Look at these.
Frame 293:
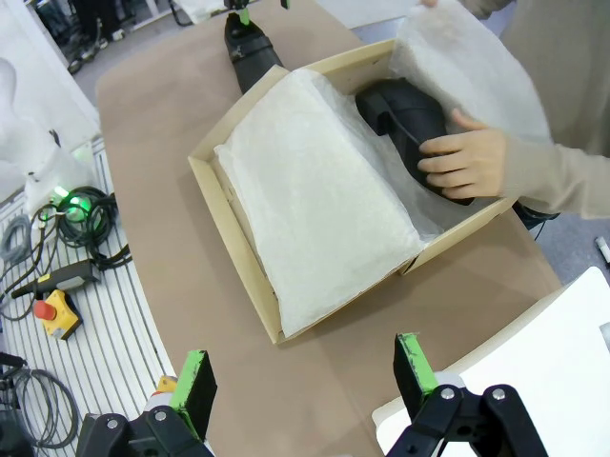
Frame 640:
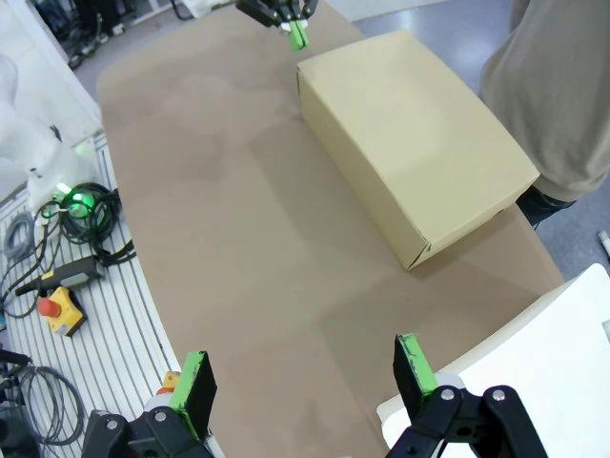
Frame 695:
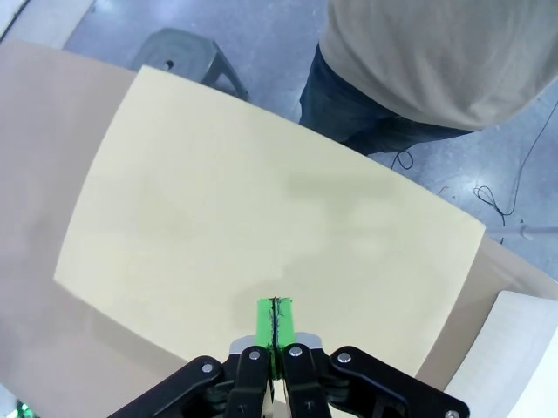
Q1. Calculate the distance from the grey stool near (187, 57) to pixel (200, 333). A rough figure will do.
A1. Estimated: 908 mm.

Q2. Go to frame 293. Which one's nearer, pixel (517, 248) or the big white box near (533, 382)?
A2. The big white box near (533, 382), by the look of it.

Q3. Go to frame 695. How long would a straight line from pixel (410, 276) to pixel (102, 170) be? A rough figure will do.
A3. It's about 273 mm.

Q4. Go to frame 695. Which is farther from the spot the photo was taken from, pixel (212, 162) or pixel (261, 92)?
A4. Pixel (261, 92), it's more distant.

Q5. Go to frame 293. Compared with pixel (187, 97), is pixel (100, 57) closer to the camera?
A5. No

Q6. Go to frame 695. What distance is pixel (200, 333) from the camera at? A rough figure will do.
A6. 247 mm.

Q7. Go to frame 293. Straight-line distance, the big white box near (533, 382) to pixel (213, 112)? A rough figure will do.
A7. Best guess: 688 mm.

